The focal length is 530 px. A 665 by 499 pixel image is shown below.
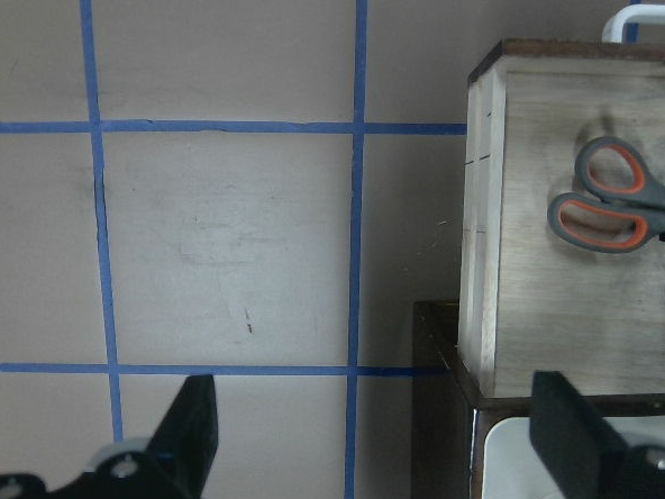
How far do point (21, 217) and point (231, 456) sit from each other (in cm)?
31.3

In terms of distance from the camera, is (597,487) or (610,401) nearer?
(597,487)

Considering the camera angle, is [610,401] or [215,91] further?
[215,91]

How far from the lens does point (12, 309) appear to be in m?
0.514

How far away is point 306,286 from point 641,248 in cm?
28.4

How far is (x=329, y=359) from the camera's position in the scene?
52.3 centimetres

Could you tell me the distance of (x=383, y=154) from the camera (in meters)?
0.484

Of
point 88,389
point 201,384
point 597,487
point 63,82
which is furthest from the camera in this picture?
point 88,389

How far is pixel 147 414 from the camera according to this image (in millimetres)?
535

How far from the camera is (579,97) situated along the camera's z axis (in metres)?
0.365

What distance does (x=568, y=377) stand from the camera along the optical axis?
0.384 meters

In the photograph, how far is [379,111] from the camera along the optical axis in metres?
0.476

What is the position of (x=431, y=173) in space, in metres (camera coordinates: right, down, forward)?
(0.092, -0.070, 0.487)

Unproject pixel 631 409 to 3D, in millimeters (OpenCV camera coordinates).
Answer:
(172, 92, 299)

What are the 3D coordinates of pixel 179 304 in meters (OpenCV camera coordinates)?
(-0.149, 0.053, 0.512)

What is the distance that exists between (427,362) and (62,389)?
0.367 metres

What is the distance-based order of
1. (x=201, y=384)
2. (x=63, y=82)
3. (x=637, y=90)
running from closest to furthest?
(x=201, y=384)
(x=637, y=90)
(x=63, y=82)

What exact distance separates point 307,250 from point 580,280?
23.8 centimetres

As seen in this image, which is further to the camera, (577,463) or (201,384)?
(201,384)

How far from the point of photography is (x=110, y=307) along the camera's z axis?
0.513 m

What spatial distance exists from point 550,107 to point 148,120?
13.37 inches

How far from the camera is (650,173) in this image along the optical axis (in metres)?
0.375

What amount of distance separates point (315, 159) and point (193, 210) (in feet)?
0.406
